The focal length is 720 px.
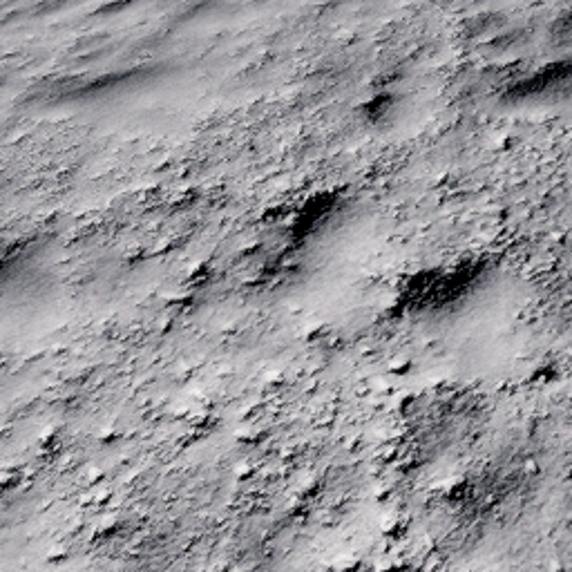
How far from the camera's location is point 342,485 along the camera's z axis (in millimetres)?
3478

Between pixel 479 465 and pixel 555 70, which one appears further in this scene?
pixel 555 70

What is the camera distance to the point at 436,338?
13.1ft

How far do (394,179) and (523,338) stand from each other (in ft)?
5.03

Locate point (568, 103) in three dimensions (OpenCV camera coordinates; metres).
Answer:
(2.09, -1.38, 5.23)

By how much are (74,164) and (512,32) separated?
13.0ft

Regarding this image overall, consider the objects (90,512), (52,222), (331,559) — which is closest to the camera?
(331,559)

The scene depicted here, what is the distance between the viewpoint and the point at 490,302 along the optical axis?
4092 mm

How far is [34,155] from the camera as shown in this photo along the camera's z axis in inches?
235

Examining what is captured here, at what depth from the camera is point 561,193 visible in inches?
181

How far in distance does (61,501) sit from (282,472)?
42.7 inches

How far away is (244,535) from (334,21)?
5.12 metres

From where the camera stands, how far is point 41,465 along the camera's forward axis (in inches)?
150

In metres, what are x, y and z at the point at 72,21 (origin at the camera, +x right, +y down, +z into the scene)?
(-2.52, -3.13, 7.91)

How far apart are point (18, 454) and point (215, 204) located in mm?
2085

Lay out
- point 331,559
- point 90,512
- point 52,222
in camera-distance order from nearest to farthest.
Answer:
point 331,559 < point 90,512 < point 52,222

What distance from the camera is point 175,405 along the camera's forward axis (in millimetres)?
3931

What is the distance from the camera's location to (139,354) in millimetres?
4227

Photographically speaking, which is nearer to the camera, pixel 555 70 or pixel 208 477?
pixel 208 477

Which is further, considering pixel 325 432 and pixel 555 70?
pixel 555 70

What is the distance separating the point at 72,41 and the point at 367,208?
180 inches

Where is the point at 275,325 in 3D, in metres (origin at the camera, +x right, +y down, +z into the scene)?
(-0.07, 0.19, 4.21)

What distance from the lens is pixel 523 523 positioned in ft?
10.7
